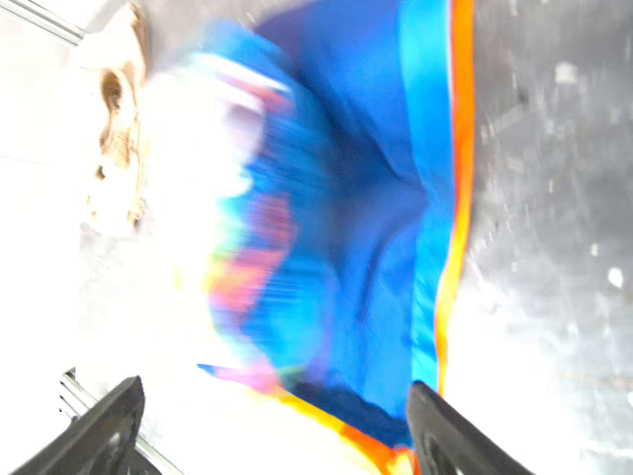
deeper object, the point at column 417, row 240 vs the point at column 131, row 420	the point at column 417, row 240
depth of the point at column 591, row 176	17 centimetres
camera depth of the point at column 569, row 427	17 centimetres
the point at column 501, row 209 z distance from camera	18 centimetres
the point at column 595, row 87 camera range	17 centimetres
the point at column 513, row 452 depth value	18 centimetres
